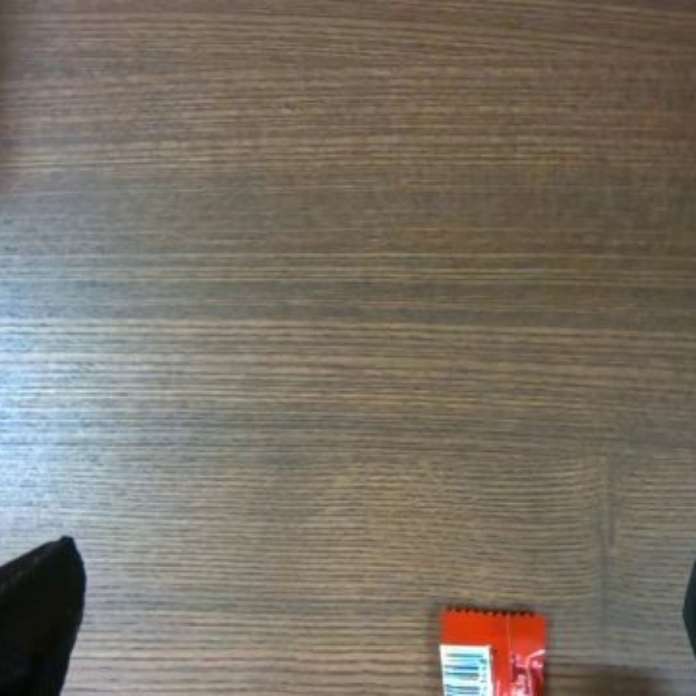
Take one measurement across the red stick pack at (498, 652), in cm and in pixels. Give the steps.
Physical size ~ 3.3 cm
Endpoints: (441, 652), (544, 652)
Size in the image = 544 - 441 = 103 px
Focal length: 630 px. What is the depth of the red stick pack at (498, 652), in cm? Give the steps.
Distance from the camera = focal length * physical size / size in the image = 630 * 3.3 / 103 = 20.2 cm
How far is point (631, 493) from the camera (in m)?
0.214
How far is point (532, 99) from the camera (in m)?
0.234
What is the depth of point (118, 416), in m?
0.222
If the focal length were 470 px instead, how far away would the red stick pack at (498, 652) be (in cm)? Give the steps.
Distance from the camera = focal length * physical size / size in the image = 470 * 3.3 / 103 = 15.1 cm
